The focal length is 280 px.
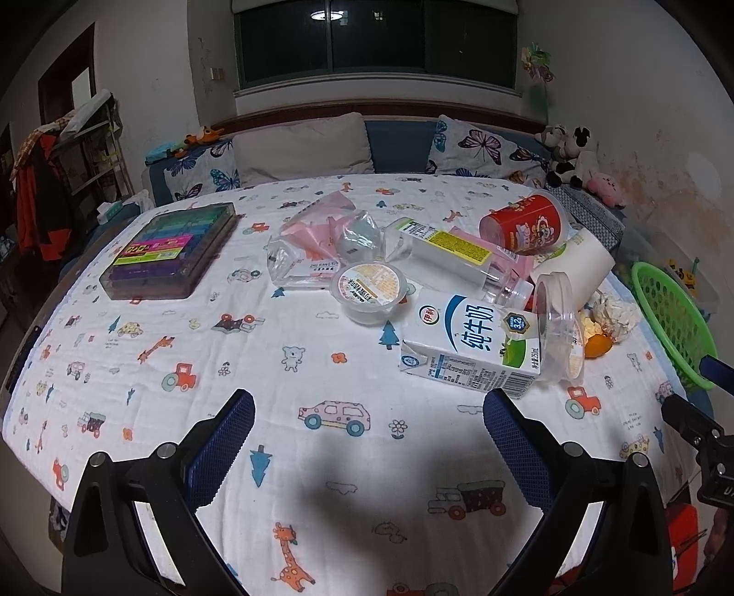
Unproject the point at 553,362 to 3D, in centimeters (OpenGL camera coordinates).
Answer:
(13.8, -3.7, -17.3)

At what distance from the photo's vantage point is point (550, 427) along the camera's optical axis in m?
0.181

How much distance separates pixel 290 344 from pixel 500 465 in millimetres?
205

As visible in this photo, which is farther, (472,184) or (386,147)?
(386,147)

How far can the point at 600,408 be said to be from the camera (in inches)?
7.19

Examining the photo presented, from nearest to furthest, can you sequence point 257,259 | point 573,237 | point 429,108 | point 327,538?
point 327,538 < point 573,237 < point 257,259 < point 429,108

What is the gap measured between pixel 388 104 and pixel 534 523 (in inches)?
66.52

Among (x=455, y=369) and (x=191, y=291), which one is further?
(x=191, y=291)

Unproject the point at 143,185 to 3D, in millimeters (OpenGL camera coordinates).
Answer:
(-1345, 763, -1175)

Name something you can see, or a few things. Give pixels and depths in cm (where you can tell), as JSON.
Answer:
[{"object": "white-and-blue milk carton", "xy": [468, 349], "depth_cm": 19.2}, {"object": "red cylindrical snack can", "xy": [523, 229], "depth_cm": 30.7}, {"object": "tipped white paper cup", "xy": [576, 266], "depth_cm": 21.8}, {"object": "table", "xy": [138, 413], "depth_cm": 19.1}, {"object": "clear plastic lid", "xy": [558, 330]}, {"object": "sealed clear pudding cup", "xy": [373, 290]}]

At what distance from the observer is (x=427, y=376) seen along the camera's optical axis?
22.2 centimetres

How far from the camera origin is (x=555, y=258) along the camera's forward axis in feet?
0.785

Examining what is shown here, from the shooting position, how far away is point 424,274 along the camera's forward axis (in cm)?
31.4

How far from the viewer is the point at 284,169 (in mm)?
1036

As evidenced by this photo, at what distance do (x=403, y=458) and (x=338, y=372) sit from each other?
90 mm

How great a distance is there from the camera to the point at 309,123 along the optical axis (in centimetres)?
101.1

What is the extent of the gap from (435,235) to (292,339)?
0.578 ft

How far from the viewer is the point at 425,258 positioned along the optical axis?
29.3 centimetres
